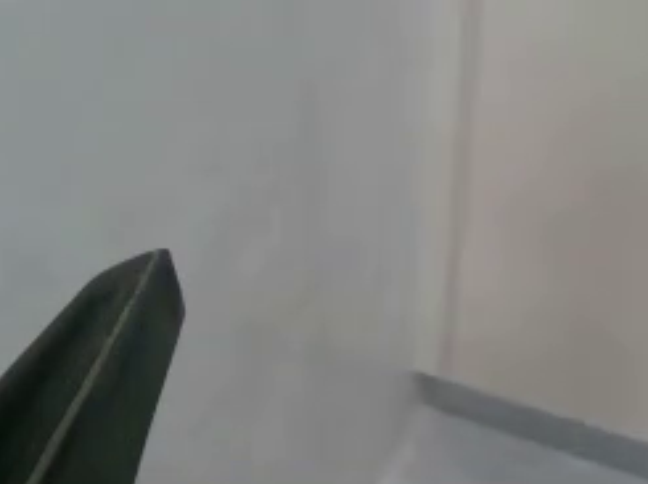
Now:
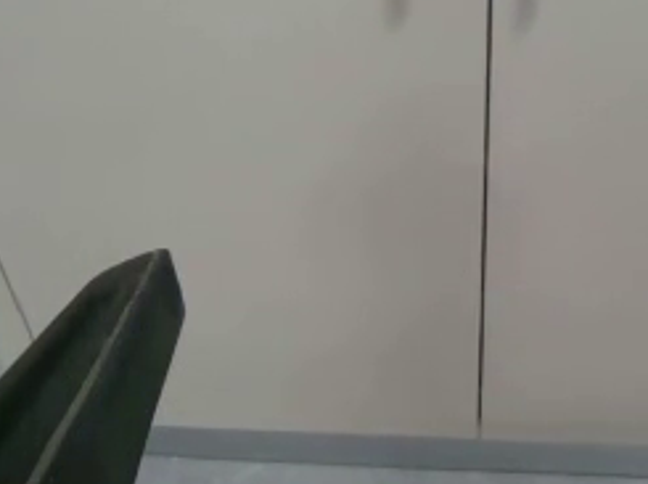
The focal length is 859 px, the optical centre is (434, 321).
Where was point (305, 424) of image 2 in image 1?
out of view
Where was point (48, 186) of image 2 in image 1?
[536, 182]
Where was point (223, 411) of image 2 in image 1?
[594, 409]
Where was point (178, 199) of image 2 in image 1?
[647, 220]
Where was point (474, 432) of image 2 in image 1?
out of view
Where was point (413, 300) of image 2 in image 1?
out of view
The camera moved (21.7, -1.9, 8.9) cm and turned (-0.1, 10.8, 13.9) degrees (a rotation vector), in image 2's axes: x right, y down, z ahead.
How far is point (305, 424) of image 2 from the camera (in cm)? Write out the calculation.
Same point in image 1: out of view, so can't triangulate
Estimated depth ~ 82.7 cm
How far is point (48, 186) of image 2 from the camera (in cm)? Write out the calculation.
Same point in image 1: (536, 182)
Lens distortion: small
Without the rotation = (536, 182) rotated by (0.1, -10.8, -13.9) degrees = (339, 180)
Parallax in x = 339 - 48 = 291 px
Pixels from centre = 339 - 434 = -95 px
Depth = (focal length * move right - pixels from centre * move ahead) / parallax = (859 * 21.7 - (-95) * 8.9) / 291 = (18640.3 - (-845.5)) / 291 = 19485.8 / 291 = 67.0 cm
